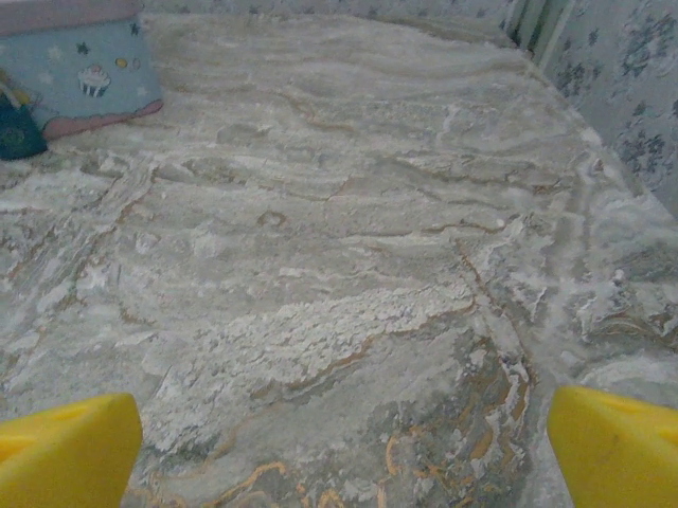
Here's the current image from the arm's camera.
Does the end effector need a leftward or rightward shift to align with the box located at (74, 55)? left
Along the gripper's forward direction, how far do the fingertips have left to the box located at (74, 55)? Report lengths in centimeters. 18.4
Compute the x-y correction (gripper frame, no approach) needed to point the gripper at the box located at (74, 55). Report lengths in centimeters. left: 14.8, up: 7.5
